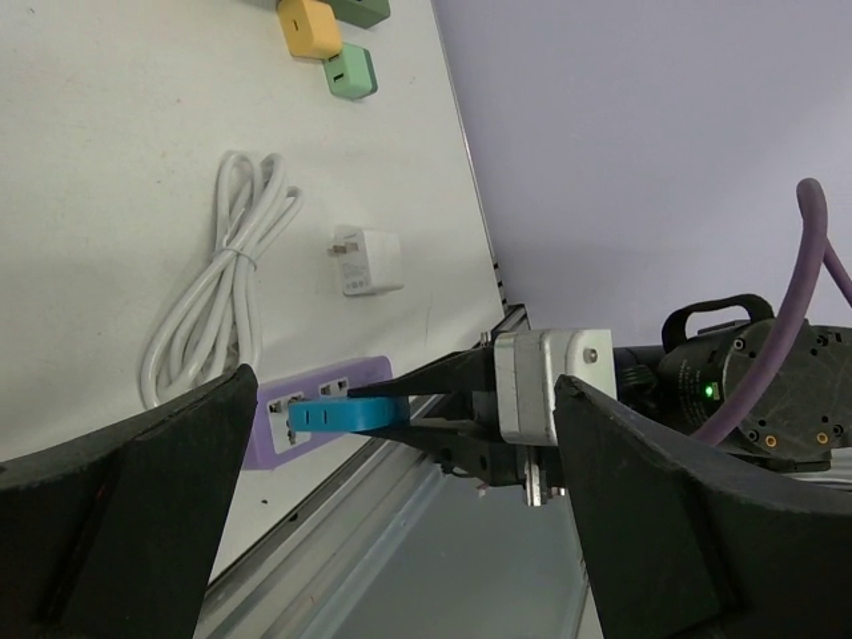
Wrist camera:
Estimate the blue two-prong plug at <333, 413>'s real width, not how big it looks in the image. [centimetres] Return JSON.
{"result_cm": 1.8}
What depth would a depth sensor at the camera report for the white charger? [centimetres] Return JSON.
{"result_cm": 43.7}
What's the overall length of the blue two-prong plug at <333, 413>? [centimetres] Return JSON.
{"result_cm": 6.9}
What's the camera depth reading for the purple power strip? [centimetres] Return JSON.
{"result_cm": 31.9}
